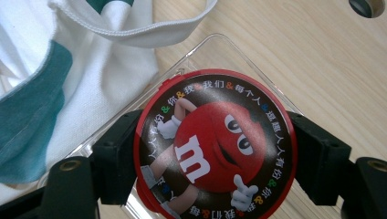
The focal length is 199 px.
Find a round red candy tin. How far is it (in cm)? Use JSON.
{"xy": [214, 146], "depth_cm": 7.4}
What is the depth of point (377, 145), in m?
0.219
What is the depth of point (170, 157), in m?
0.074
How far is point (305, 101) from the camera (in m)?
0.223
